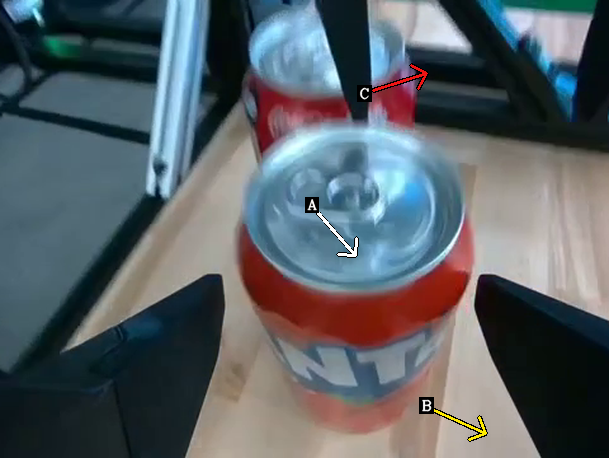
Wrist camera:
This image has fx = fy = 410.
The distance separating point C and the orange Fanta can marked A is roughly eleven inches.
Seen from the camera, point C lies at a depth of twelve inches.
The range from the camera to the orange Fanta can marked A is four inches.
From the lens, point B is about seven inches away.
